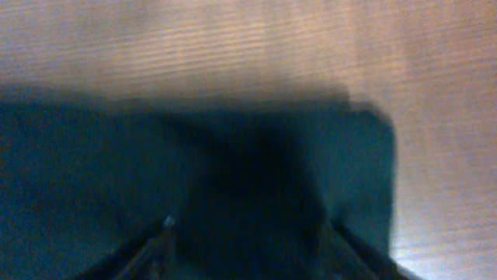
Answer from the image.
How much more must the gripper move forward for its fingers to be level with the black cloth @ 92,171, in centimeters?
1.3
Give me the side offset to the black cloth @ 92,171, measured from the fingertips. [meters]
0.061 to the left
